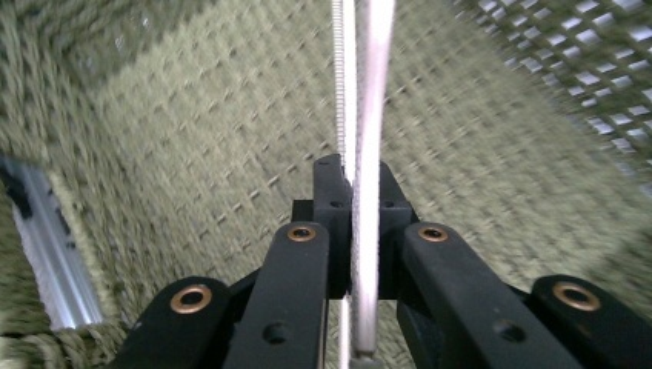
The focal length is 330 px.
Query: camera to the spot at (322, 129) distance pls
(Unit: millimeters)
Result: Around 219 mm
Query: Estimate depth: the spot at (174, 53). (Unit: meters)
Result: Around 0.248 m
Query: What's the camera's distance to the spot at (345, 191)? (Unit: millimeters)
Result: Around 96 mm
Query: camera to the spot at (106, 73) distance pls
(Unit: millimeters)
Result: Around 252 mm
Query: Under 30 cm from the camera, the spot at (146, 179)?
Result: Yes
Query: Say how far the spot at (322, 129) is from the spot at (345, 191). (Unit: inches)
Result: Around 5.1 in
